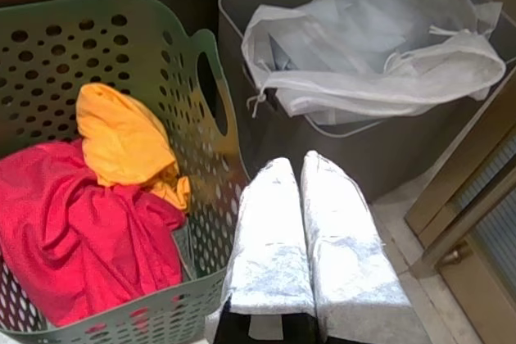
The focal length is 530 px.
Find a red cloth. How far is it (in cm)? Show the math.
Pixel: (90, 252)
Endpoints: (2, 252), (156, 196)
Apparent size = sqrt((156 - 2)**2 + (252 - 196)**2) = 164 px
Physical size ~ 19.1 cm
Distance from the camera = focal length * physical size / apparent size = 530 * 19.1 / 164 = 61.7 cm
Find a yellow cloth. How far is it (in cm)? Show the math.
Pixel: (130, 158)
Endpoints: (122, 184), (146, 108)
Apparent size = sqrt((146 - 122)**2 + (184 - 108)**2) = 80 px
Physical size ~ 10.8 cm
Distance from the camera = focal length * physical size / apparent size = 530 * 10.8 / 80 = 71.5 cm
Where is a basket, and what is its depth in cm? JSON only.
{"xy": [13, 58], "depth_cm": 63.2}
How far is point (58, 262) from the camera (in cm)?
62.3
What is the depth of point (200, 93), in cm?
59.1
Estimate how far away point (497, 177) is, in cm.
58.6
